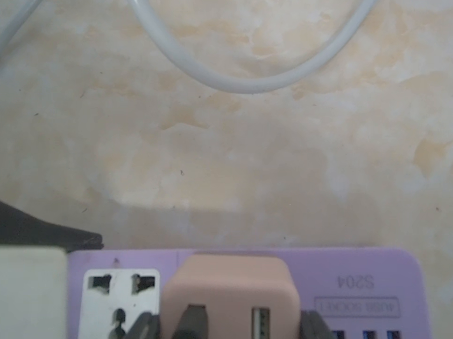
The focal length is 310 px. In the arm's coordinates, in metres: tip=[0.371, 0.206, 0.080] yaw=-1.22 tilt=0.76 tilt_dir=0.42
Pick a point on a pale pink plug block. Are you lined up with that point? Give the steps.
Pale pink plug block: pixel (230, 290)
Where the gripper would land if lowered straight down: (230, 311)
Error right in the picture ≈ 0.001 m
Error up in the picture ≈ 0.007 m
Picture right, in the arm's axes = (cos(yaw), sin(yaw)) = (cos(-1.22), sin(-1.22)) = (0.344, -0.939)
Picture up, in the arm's axes = (-sin(yaw), cos(yaw)) = (0.939, 0.344)
Move = error right × picture right + error up × picture up = 0.001 × (0.344, -0.939) + 0.007 × (0.939, 0.344) = (0.007, 0.001) m
Target = tip + move = (0.371, 0.206) + (0.007, 0.001) = (0.378, 0.207) m
Distance to move = √(0.007² + 0.001²) = 0.007 m
Lined up (within 0.02 m)? 0.007 < 0.02, so yes
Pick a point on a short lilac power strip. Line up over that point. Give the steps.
Short lilac power strip: pixel (367, 304)
Where the gripper would land if lowered straight down: (230, 311)
Error right in the picture ≈ 0.050 m
Error up in the picture ≈ -0.002 m
Picture right, in the arm's axes = (cos(yaw), sin(yaw)) = (cos(-1.22), sin(-1.22)) = (0.344, -0.939)
Picture up, in the arm's axes = (-sin(yaw), cos(yaw)) = (0.939, 0.344)
Move = error right × picture right + error up × picture up = 0.050 × (0.344, -0.939) + (-0.002) × (0.939, 0.344) = (0.015, -0.048) m
Target = tip + move = (0.371, 0.206) + (0.015, -0.048) = (0.386, 0.158) m
Distance to move = √(0.015² + (-0.048)²) = 0.050 m
Already lined up (within 0.02 m)? 0.050 ≥ 0.02, so no
